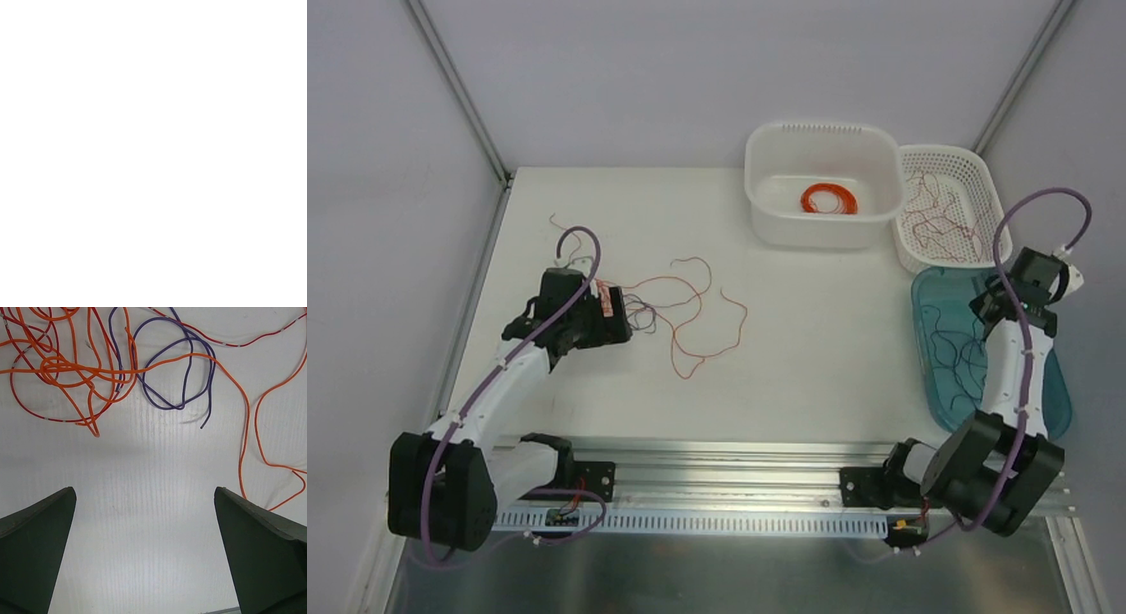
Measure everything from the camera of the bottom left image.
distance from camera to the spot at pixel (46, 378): 7.2 in.
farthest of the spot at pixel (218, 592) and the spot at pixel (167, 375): The spot at pixel (218, 592).
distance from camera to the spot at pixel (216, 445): 9.2 in.
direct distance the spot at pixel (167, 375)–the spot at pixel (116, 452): 3.0 in.
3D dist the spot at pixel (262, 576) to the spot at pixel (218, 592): 8.6 in.
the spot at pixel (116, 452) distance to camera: 8.3 in.
